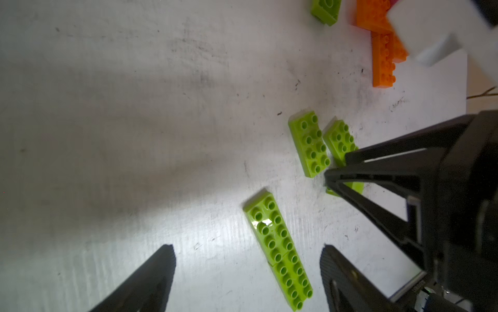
<question>Suppose the image is mirrored so that its top and bottom trade places. Is the square green brick at (327,11) then on the left or right side?</question>
<answer>right</answer>
<question>After mirroring the image left-to-right, on which side of the gripper, right or left, would the square green brick at (327,11) sit?</question>
<answer>left</answer>
